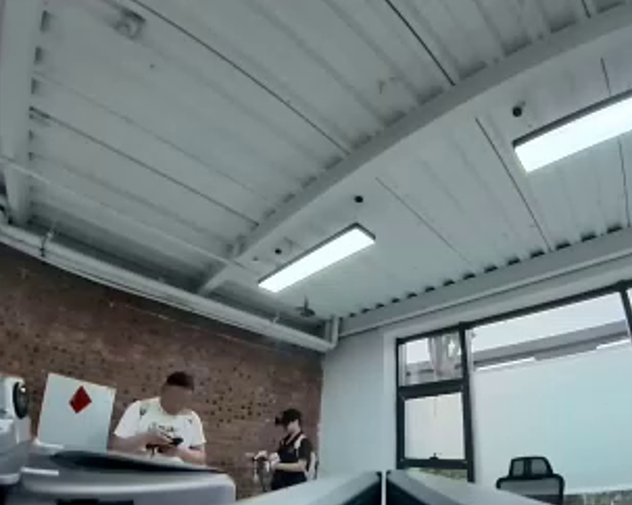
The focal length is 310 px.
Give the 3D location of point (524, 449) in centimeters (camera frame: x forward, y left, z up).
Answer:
(200.1, -180.7, -170.7)

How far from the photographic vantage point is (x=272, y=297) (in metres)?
3.690

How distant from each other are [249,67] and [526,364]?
3.114 m

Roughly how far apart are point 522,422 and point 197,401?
3.243 m

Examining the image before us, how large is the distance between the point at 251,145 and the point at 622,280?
10.268 feet

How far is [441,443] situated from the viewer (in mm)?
2649

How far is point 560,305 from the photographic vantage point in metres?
2.358

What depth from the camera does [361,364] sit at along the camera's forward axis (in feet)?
11.933

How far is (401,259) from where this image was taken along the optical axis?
2784 millimetres

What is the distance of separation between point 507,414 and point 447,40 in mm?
2931

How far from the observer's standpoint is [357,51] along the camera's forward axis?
1.371m

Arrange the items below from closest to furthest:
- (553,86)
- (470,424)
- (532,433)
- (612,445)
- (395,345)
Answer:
(553,86), (612,445), (532,433), (470,424), (395,345)

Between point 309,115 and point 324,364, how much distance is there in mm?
3349

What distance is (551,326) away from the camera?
2360 millimetres

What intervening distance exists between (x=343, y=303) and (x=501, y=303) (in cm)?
181.4

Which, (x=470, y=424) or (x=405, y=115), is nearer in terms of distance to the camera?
(x=405, y=115)

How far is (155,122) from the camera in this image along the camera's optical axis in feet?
5.941

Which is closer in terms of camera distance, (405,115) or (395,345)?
(405,115)

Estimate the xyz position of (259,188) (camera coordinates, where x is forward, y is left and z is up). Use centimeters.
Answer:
(224.0, 39.1, 44.1)

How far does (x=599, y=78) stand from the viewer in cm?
111.4

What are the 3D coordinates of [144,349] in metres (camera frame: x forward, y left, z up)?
(2.929, 1.722, -0.880)

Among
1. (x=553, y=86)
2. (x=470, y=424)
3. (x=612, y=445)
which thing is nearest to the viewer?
(x=553, y=86)

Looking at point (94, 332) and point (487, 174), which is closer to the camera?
point (487, 174)
